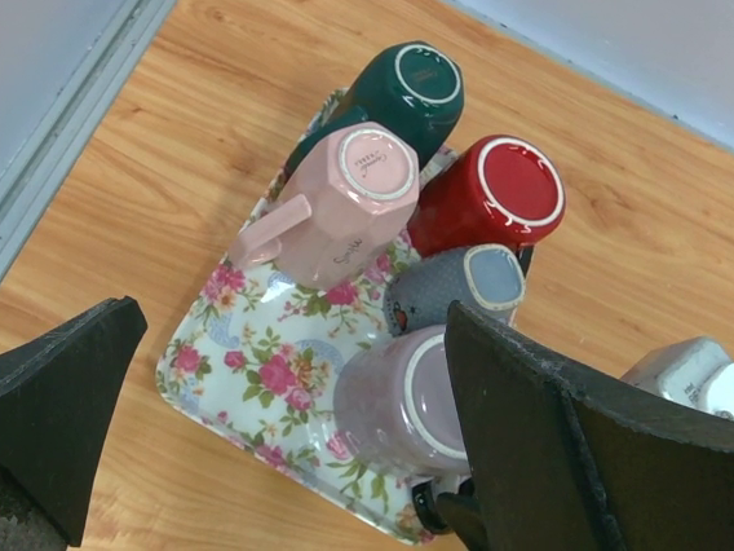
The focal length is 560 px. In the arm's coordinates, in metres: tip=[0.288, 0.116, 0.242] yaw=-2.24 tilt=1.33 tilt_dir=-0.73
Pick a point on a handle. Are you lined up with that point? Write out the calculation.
Handle: pixel (255, 247)
Spot straight below the gripper: (194, 419)
Offset right in the image ≈ 0.024 m
Offset up in the image ≈ 0.098 m
Image right, in the arm's axes = (cos(yaw), sin(yaw)) = (cos(-2.24), sin(-2.24)) = (-0.620, -0.784)
Image up, in the arm's axes = (-sin(yaw), cos(yaw)) = (0.784, -0.620)
Move = offset right · image right + offset up · image up = 0.024 · (-0.620, -0.784) + 0.098 · (0.784, -0.620) = (0.062, -0.080) m
New position = tip + move = (0.288, 0.116) + (0.062, -0.080) = (0.350, 0.036) m
Length of the move = √(0.062² + (-0.080)²) = 0.101 m
Lined up (within 0.02 m)? 0.101 ≥ 0.02, so no
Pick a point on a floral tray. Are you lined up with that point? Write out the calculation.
Floral tray: pixel (270, 334)
Spot straight below the gripper: (194, 419)
Offset right in the image ≈ 0.049 m
Offset up in the image ≈ 0.060 m
Image right, in the arm's axes = (cos(yaw), sin(yaw)) = (cos(-2.24), sin(-2.24)) = (-0.620, -0.784)
Image up, in the arm's axes = (-sin(yaw), cos(yaw)) = (0.784, -0.620)
Move = offset right · image right + offset up · image up = 0.049 · (-0.620, -0.784) + 0.060 · (0.784, -0.620) = (0.017, -0.076) m
New position = tip + move = (0.288, 0.116) + (0.017, -0.076) = (0.305, 0.040) m
Length of the move = √(0.017² + (-0.076)²) = 0.078 m
Lined up (within 0.02 m)? 0.078 ≥ 0.02, so no
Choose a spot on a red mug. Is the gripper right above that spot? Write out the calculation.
Red mug: pixel (491, 201)
Spot straight below the gripper: (194, 419)
Offset right in the image ≈ 0.178 m
Offset up in the image ≈ 0.139 m
Image right, in the arm's axes = (cos(yaw), sin(yaw)) = (cos(-2.24), sin(-2.24)) = (-0.620, -0.784)
Image up, in the arm's axes = (-sin(yaw), cos(yaw)) = (0.784, -0.620)
Move = offset right · image right + offset up · image up = 0.178 · (-0.620, -0.784) + 0.139 · (0.784, -0.620) = (-0.001, -0.226) m
New position = tip + move = (0.288, 0.116) + (-0.001, -0.226) = (0.287, -0.110) m
Length of the move = √((-0.001)² + (-0.226)²) = 0.226 m
Lined up (within 0.02 m)? 0.226 ≥ 0.02, so no
